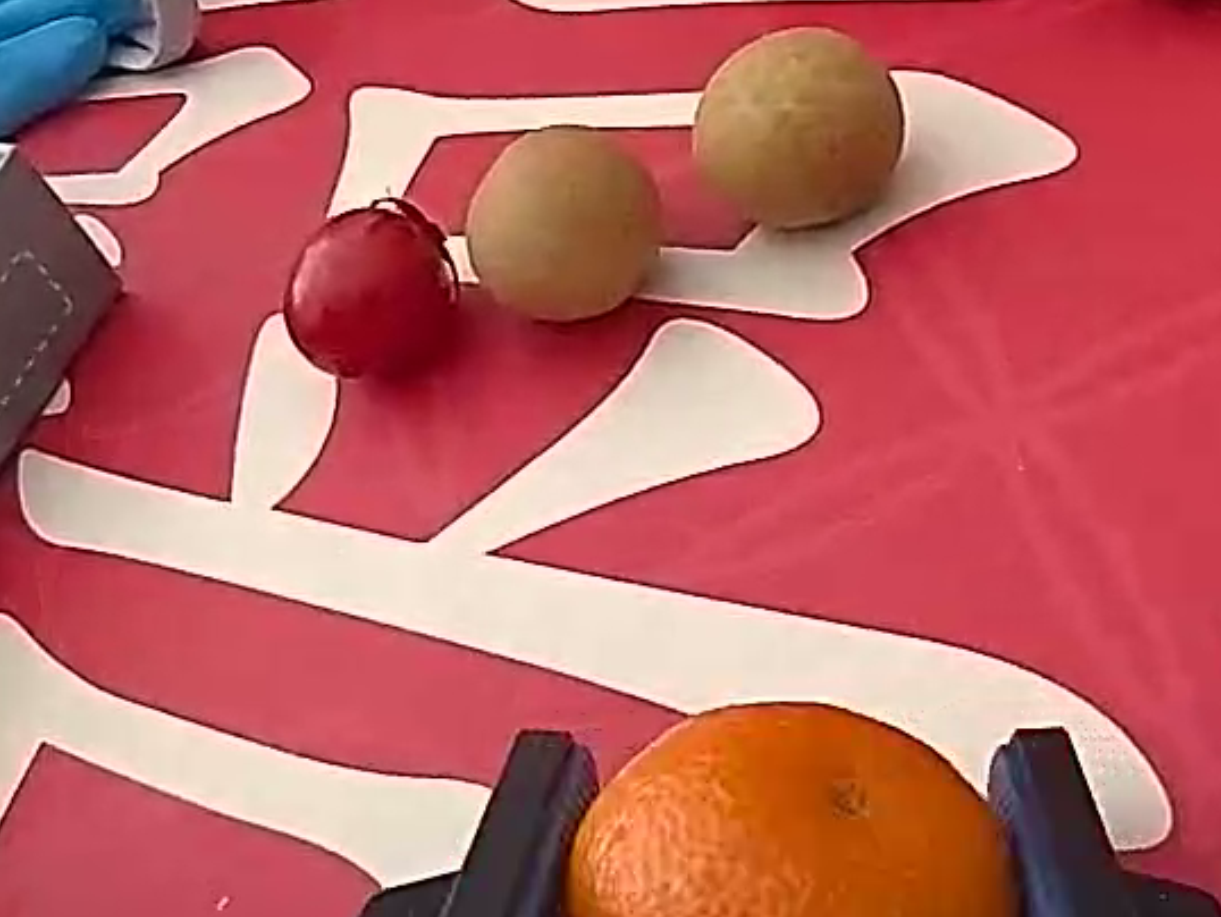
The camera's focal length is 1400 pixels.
Q1. State whether the round brown fruit located at 570,225 lies to the right or left of the orange located at 784,881 as seen in the image.
1: left 2: right
A1. 1

Q2. Assuming the round brown fruit located at 570,225 stays put, should the orange located at 784,881 be carried down or up in the picture to reach it?
1: down 2: up
A2. 2

Q3. Is the width of the round brown fruit located at 570,225 greater than 0.054 m?
1: Yes 2: No
A3. 2

Q4. Tell me: is the orange located at 784,881 closer to or farther from the camera than the round brown fruit located at 570,225?
1: closer 2: farther
A4. 1

